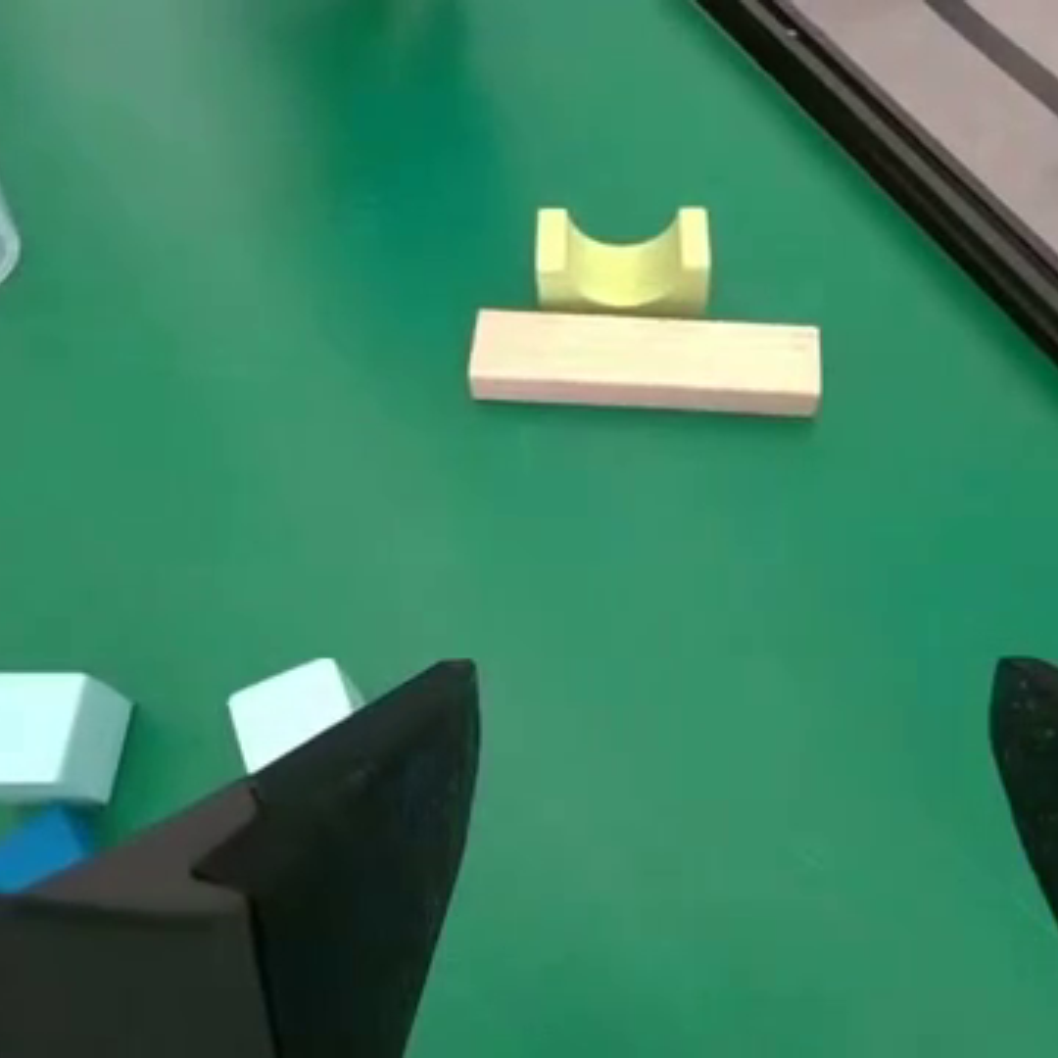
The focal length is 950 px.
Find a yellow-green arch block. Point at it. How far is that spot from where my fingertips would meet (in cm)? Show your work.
Where the fingertips would meet: at (731, 695), depth ≈ 10.9 cm
Yellow-green arch block: at (621, 257), depth ≈ 34.5 cm
Forward = object depth − fingertip depth = 34.5 − 10.9 = 23.6 cm
Right of the fingertips ≈ -1.7 cm
Down from the fingertips ≈ -12.0 cm
Total distance = √(forward² + right² + down²) = √(23.6² + (-1.7)² + (-12.0)²) = 26.5 cm
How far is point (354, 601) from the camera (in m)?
0.297
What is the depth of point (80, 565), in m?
0.301
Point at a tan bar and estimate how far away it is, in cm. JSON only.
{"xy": [648, 360], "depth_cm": 32.6}
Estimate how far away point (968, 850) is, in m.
0.264
